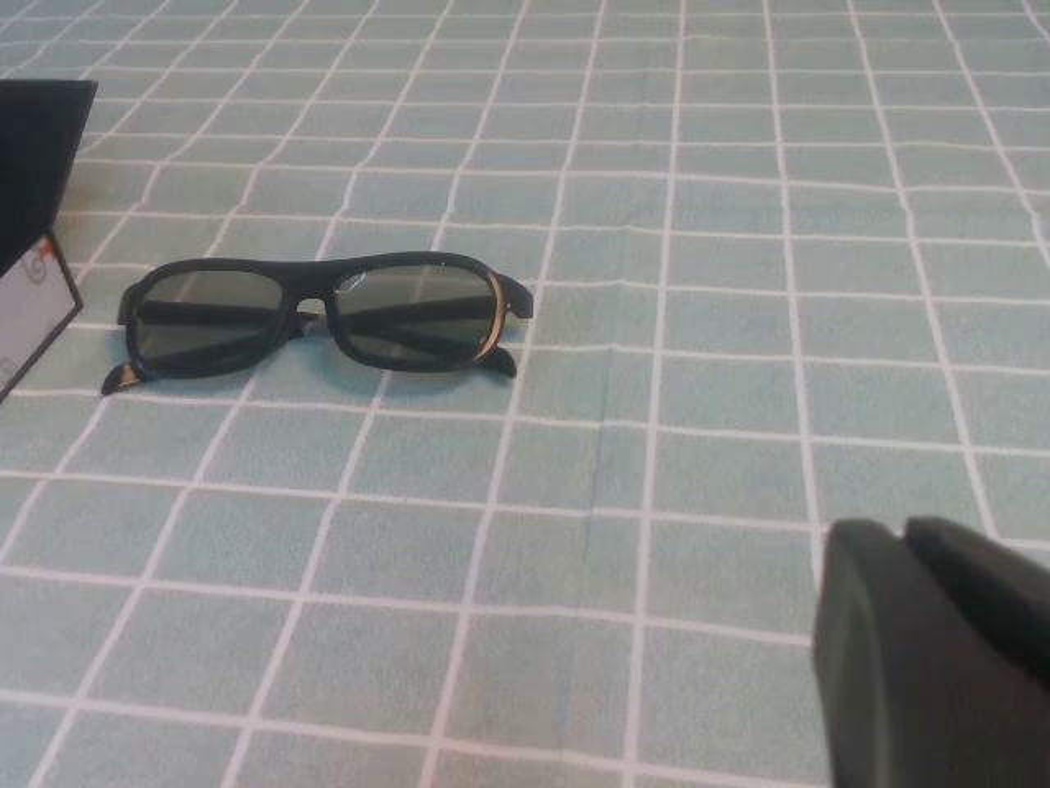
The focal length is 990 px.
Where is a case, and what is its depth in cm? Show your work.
Location: (31, 196)
Opposite edges: (49, 79), (49, 347)
Size in the image = 347 − 79 = 268 px
Real size ≈ 10.3 cm
Distance from the camera = focal length × real size ÷ size in the image = 990 × 10.3 ÷ 268 = 38.0 cm
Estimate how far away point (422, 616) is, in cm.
28.4
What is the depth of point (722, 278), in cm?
40.0
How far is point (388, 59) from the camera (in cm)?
57.9
